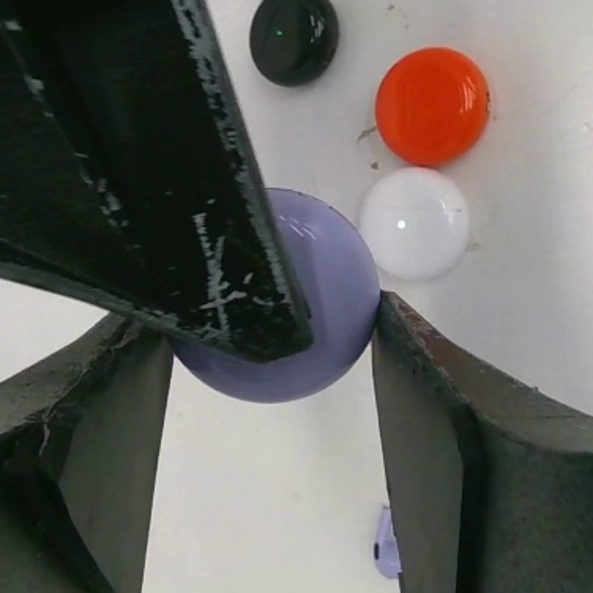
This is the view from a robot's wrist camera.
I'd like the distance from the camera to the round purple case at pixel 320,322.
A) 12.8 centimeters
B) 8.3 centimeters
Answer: A)
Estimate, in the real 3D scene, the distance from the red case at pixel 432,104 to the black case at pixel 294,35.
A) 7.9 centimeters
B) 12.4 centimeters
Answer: A)
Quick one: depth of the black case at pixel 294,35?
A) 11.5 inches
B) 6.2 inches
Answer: A)
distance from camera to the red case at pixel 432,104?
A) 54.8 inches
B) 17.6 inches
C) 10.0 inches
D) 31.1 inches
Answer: C)
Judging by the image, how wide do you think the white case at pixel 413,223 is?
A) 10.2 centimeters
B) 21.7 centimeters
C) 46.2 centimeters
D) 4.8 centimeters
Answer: D)
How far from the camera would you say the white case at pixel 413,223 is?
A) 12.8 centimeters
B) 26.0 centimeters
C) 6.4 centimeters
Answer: B)
